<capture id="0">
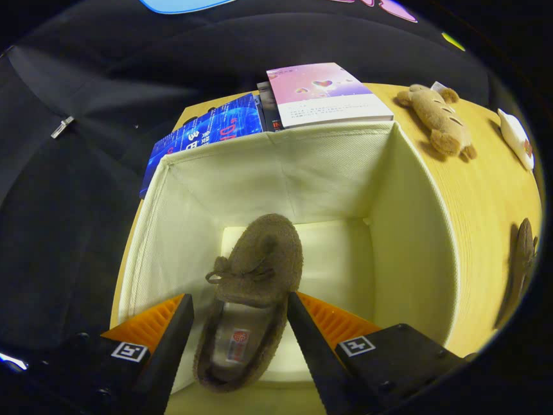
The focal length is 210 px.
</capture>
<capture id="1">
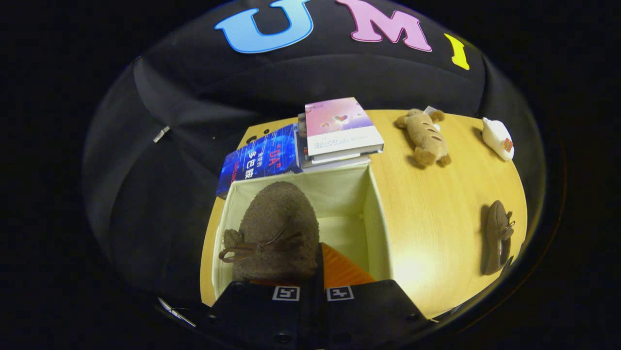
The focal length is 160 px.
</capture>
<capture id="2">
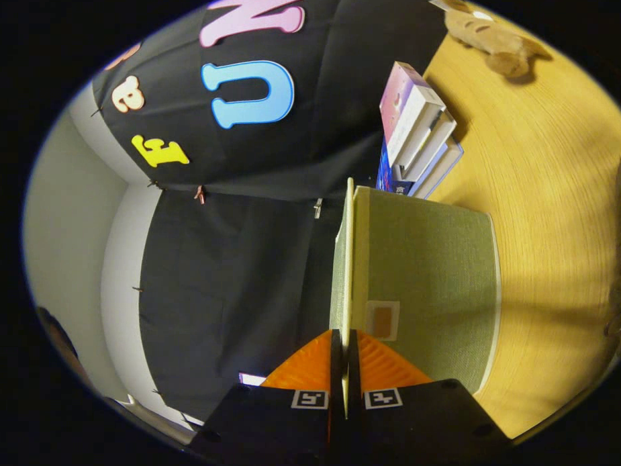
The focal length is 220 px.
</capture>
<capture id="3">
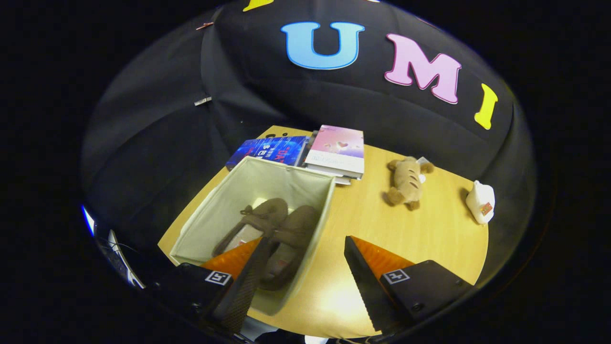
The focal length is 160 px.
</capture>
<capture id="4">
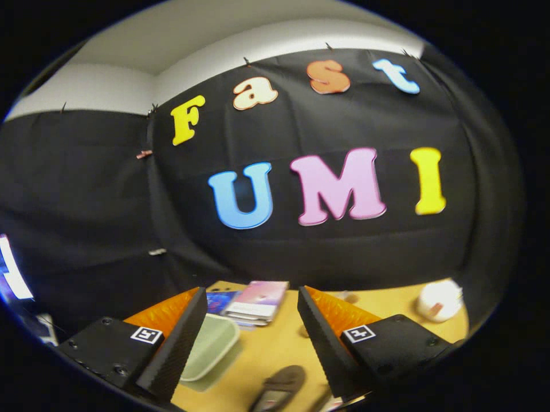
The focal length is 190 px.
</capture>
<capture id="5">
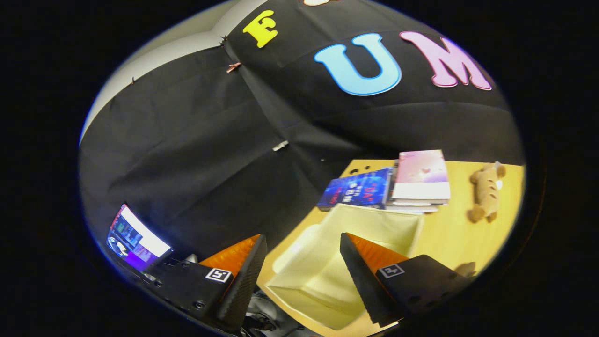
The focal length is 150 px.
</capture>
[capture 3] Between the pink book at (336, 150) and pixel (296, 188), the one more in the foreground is pixel (296, 188).
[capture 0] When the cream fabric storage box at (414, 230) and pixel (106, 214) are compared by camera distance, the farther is pixel (106, 214).
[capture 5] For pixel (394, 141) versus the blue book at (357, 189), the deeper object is pixel (394, 141).
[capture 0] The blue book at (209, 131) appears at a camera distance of 0.340 meters.
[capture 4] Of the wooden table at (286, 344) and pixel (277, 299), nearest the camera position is the wooden table at (286, 344).
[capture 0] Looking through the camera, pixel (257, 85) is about 0.402 meters away.
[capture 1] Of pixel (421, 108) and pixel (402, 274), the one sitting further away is pixel (421, 108).
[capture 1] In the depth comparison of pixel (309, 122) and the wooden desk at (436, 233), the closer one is the wooden desk at (436, 233).
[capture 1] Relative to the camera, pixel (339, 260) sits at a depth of 0.106 meters.
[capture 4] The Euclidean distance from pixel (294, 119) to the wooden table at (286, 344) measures 0.988 meters.
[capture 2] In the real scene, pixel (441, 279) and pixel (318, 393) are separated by 0.156 meters, point to point.
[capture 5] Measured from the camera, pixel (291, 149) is 0.965 meters away.
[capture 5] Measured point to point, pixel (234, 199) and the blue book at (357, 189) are 0.626 meters apart.
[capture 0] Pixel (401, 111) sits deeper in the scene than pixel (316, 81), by 0.056 meters.
